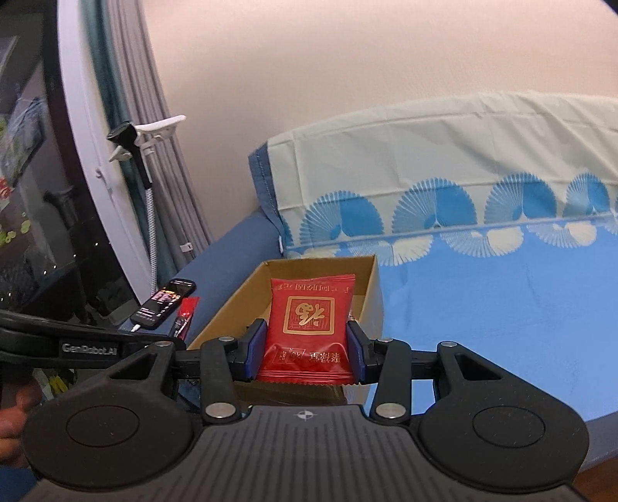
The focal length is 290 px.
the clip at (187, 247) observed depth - 105.6 cm
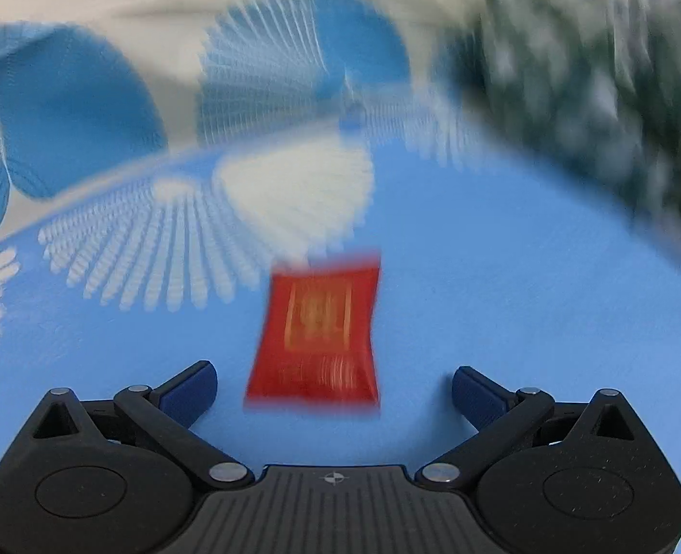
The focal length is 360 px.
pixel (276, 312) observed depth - 16.7 cm
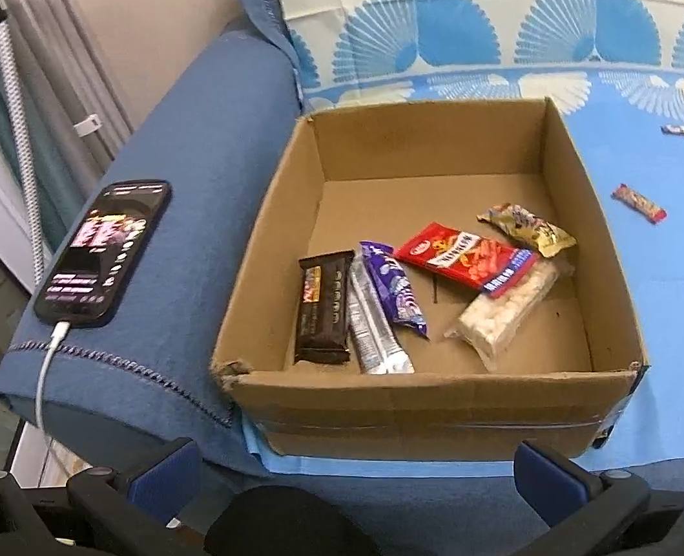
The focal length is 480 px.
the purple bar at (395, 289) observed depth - 42.3 cm
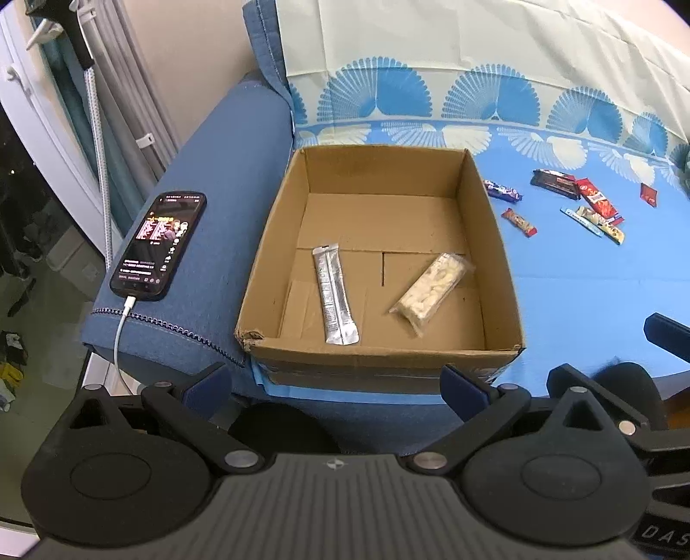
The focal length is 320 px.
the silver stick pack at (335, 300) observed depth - 41.8 cm
